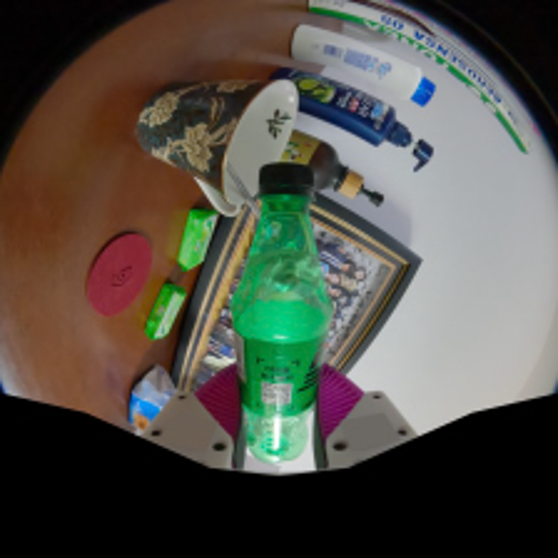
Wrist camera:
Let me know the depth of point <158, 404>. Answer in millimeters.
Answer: About 269 millimeters.
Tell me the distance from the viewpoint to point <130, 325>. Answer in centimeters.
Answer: About 22 centimeters.
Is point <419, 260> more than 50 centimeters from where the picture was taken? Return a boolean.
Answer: False
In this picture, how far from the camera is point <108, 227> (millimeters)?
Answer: About 132 millimeters.
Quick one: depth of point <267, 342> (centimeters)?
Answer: About 9 centimeters.
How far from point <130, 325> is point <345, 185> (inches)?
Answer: About 13 inches.
